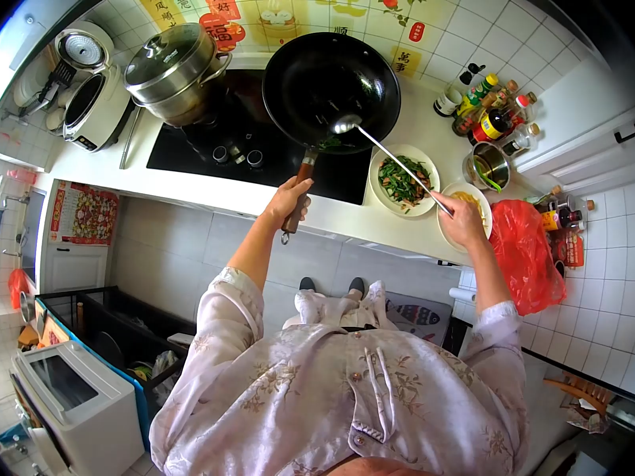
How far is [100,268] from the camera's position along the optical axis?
1.25m

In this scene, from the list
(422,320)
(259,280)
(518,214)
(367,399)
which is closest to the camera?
(367,399)

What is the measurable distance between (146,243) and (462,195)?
1.90m

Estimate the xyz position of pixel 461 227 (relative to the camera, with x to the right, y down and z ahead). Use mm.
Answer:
(258, -20, 384)

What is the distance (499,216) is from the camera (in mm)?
591

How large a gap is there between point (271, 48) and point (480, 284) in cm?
88.6

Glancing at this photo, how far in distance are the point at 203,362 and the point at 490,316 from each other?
44.8cm

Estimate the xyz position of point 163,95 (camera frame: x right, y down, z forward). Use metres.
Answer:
(-0.388, -0.371, 0.453)

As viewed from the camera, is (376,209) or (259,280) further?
(376,209)

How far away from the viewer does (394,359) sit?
0.909ft

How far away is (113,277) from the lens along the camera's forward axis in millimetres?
1471

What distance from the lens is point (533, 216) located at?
19.60 inches

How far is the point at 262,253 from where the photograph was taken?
0.44m

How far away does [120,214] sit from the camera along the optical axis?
1.51 meters

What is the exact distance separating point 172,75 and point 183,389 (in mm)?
665

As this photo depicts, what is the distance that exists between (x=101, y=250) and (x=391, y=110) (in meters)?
1.95

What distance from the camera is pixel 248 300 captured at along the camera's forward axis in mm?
383

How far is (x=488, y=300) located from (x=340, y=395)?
315 millimetres

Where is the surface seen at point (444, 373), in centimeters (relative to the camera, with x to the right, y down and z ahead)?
(15.6, 16.1, 23.3)

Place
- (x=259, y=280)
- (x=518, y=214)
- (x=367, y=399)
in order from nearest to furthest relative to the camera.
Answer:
(x=367, y=399)
(x=259, y=280)
(x=518, y=214)

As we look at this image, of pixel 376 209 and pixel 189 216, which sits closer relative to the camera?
pixel 376 209

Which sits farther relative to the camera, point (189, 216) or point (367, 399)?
point (189, 216)

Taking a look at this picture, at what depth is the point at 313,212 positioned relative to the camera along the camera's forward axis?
661mm
